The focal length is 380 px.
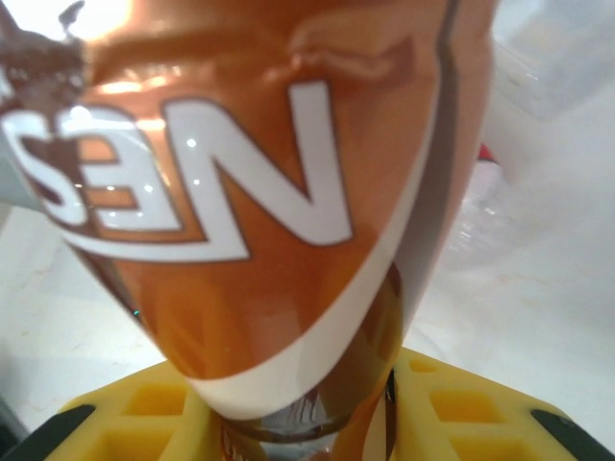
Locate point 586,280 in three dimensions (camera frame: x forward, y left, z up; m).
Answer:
(0.190, -0.143, -0.026)

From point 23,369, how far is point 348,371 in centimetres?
51.0

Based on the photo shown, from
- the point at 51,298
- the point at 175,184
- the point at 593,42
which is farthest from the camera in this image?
the point at 51,298

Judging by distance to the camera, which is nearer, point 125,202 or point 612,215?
point 125,202

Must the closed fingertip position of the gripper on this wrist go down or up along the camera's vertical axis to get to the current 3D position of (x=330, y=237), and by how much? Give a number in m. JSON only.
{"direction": "up", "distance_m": 0.033}

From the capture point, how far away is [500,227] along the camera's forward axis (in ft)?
0.719

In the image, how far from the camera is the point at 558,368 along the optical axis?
0.604ft

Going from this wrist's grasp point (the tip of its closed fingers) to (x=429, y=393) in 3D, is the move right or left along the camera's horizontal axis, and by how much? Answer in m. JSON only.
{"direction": "right", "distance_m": 0.021}

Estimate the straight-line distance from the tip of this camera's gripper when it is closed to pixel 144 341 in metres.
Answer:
0.294

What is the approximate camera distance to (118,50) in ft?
0.151

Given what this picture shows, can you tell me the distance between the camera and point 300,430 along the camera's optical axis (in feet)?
0.203

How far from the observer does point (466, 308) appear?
214mm

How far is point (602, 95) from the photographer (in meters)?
0.214

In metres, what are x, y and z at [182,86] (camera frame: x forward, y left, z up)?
(0.045, 0.015, 0.017)

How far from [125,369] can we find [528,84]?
0.375 m

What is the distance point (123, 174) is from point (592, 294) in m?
0.220

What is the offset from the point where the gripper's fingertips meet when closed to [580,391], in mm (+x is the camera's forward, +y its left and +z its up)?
(83, -129, -43)

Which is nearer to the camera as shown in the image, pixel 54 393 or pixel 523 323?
pixel 523 323

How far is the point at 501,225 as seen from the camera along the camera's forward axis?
8.63 inches

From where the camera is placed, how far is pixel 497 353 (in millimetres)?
199

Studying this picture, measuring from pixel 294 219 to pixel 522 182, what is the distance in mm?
216

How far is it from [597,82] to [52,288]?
0.551 m

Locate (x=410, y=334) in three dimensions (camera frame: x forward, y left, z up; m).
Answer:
(0.225, -0.063, -0.062)

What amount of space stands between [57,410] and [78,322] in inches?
3.39

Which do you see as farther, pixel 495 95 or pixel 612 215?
pixel 495 95

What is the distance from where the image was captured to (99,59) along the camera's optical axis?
47mm

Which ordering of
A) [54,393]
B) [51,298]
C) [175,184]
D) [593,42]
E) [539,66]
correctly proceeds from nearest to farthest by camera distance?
[175,184], [539,66], [593,42], [54,393], [51,298]
